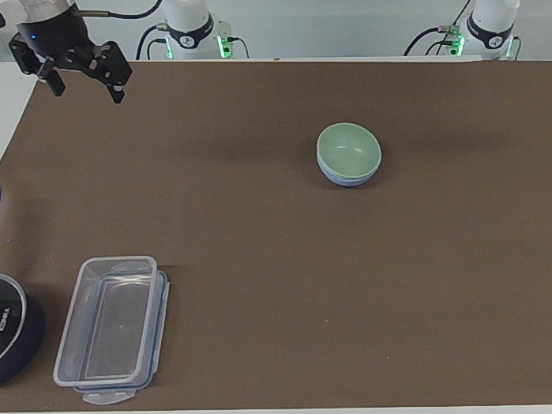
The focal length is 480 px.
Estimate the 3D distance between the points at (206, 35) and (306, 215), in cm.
61.6
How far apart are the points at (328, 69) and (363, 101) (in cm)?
13.6
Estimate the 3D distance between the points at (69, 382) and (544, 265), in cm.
86.3
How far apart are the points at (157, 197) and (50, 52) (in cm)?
45.5
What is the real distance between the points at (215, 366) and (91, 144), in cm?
57.8
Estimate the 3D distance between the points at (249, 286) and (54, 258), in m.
0.379
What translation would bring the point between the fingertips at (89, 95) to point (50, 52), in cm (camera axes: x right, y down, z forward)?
1.4, -3.9, -12.0
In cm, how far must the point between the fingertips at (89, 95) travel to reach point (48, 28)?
16.2
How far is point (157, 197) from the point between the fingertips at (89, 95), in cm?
33.1
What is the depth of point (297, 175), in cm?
104.4
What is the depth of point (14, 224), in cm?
95.8
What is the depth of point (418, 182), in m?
1.042
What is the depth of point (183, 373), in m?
0.811
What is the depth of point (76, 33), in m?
0.612
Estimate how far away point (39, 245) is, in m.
0.941
